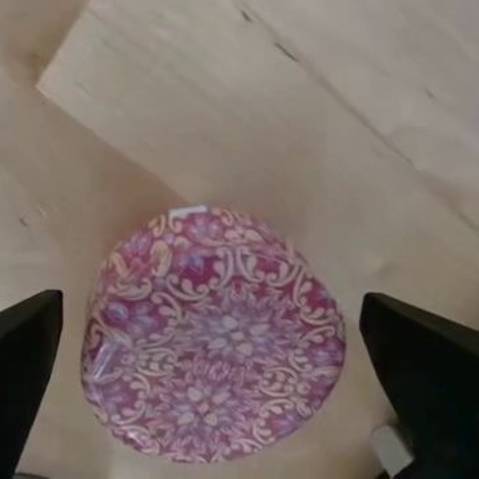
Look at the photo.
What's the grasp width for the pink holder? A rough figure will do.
6 centimeters

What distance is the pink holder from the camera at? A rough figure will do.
10 centimeters

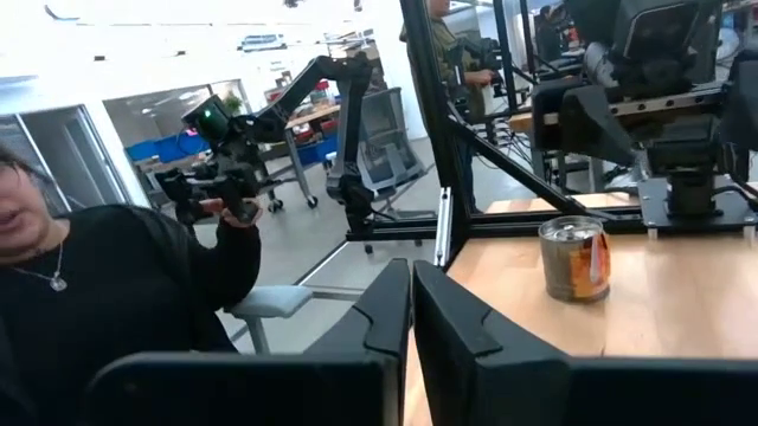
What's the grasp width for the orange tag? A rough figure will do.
4 centimeters

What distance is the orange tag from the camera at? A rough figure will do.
46 centimeters

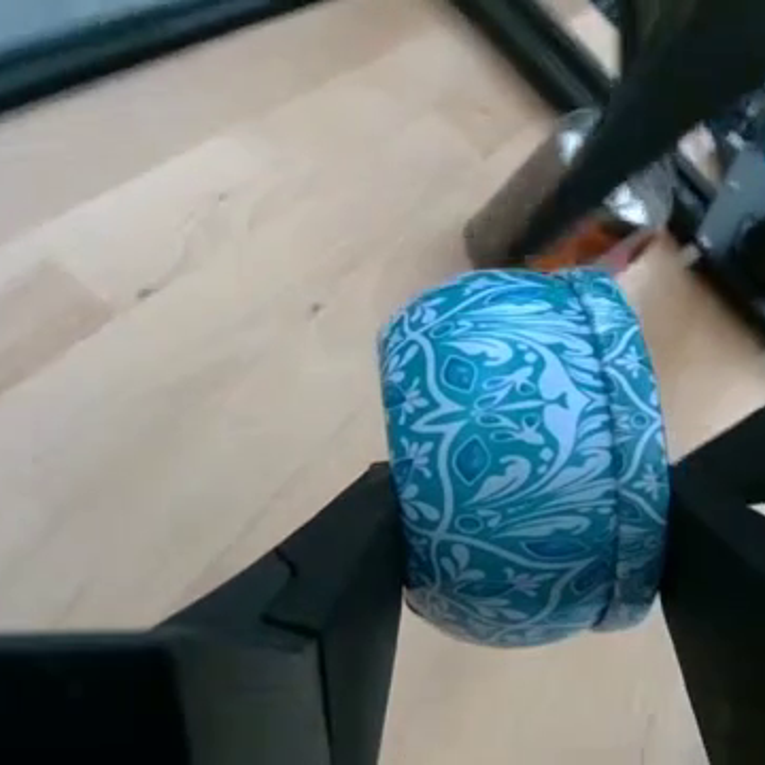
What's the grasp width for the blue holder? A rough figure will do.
4 centimeters

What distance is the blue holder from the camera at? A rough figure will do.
9 centimeters

